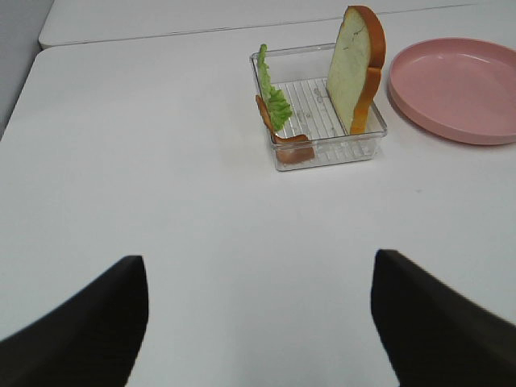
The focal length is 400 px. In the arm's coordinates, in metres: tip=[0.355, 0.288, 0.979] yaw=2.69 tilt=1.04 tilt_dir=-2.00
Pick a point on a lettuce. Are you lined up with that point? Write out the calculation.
Lettuce: at (278, 108)
Where the gripper would land if it went straight down: below the image
Offset right in the image ≈ 0.027 m
Offset up in the image ≈ 0.353 m
Image right, in the arm's axes = (cos(yaw), sin(yaw)) = (cos(2.69), sin(2.69)) = (-0.900, 0.436)
Image up, in the arm's axes = (-sin(yaw), cos(yaw)) = (-0.436, -0.900)
Move = offset right × image right + offset up × image up = 0.027 × (-0.900, 0.436) + 0.353 × (-0.436, -0.900) = (-0.178, -0.306) m
Goal = tip + move = (0.355, 0.288) + (-0.178, -0.306) = (0.177, -0.018) m
Distance to move = √((-0.178)² + (-0.306)²) = 0.354 m
Lined up (within 0.02 m)? 0.354 ≥ 0.02, so no
